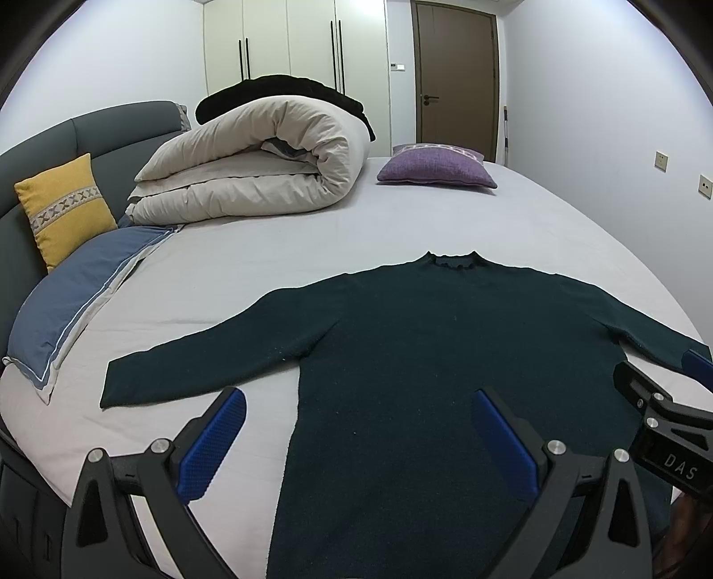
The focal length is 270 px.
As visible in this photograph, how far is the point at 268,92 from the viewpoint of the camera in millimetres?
625

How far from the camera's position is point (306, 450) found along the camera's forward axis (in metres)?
0.23

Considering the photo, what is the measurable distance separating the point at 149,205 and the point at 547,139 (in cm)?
277.1

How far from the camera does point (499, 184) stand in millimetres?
922

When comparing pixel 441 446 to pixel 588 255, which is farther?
pixel 588 255

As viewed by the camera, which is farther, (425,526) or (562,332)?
(562,332)

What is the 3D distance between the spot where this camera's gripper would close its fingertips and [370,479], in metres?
0.14

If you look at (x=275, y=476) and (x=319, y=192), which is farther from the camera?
(x=319, y=192)

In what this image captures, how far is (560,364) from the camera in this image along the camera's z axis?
27.6 centimetres

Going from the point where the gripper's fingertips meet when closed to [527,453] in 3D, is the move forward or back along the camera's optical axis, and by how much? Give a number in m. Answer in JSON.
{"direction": "back", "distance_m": 0.066}

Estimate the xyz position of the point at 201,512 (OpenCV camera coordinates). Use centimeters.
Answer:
(-15.6, 20.4, 17.9)

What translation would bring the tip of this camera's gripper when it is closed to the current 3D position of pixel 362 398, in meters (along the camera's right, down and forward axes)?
(0.004, 0.062, 0.148)

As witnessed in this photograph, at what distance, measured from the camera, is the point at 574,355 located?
0.28 metres

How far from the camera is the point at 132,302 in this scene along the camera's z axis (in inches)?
18.39

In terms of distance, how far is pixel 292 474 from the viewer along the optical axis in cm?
21.5

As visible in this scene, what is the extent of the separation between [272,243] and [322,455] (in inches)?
19.65

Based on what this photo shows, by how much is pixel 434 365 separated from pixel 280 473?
0.21m

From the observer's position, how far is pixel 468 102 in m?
2.14

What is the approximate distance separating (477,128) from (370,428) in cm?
323.0

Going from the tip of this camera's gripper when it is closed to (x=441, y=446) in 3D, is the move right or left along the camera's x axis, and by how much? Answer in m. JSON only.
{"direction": "right", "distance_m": 0.077}

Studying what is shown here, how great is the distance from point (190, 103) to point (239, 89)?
162.8cm

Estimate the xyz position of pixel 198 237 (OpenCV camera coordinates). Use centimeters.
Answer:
(-47.8, -20.7, 69.3)

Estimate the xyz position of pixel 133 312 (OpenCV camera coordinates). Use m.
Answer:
(-0.482, 0.012, 0.437)

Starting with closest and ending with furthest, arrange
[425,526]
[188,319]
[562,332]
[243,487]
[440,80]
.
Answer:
[425,526], [243,487], [562,332], [188,319], [440,80]

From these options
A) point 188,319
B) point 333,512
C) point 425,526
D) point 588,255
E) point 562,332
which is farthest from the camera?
point 588,255

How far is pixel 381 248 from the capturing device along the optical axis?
21.55 inches

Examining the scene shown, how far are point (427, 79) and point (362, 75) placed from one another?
2.928ft
